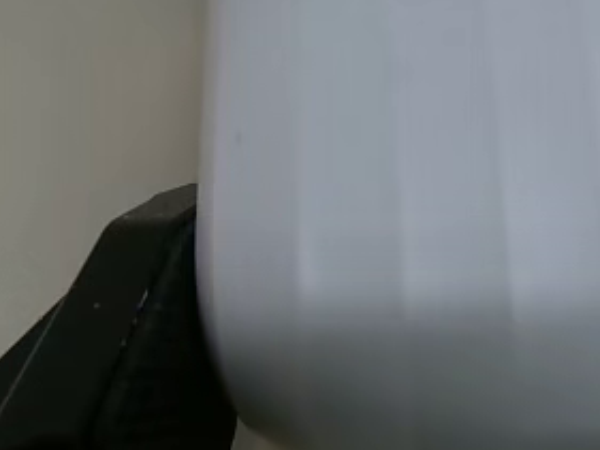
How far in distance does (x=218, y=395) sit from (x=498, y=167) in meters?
0.04

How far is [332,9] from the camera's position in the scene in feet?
0.23

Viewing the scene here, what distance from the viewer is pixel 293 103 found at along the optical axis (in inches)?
2.68

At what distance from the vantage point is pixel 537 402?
2.39 inches

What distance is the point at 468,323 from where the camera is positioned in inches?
2.39

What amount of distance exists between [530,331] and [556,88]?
0.063 ft

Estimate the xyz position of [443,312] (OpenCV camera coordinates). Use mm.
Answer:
(11, 6, 61)

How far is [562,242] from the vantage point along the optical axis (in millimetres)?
60

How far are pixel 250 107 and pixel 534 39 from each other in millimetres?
24

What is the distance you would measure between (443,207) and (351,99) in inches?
0.46

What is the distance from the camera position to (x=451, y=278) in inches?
2.40

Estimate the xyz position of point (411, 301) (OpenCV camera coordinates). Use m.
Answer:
(0.008, 0.006, 0.062)

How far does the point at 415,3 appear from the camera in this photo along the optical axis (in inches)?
2.67

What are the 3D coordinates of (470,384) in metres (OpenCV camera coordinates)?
(0.013, 0.012, 0.062)

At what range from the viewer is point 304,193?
0.214ft

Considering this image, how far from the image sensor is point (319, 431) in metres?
0.07
